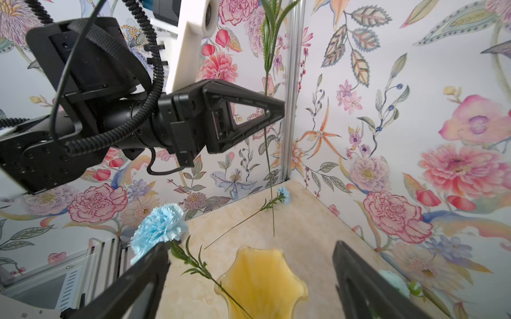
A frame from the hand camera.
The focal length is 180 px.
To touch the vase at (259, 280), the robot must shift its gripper 1.9 cm right, 29.1 cm down and 15.3 cm forward.
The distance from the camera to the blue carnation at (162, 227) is 22.0 cm.
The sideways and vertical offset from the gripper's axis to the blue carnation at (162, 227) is 10.9 cm left and 8.8 cm down.
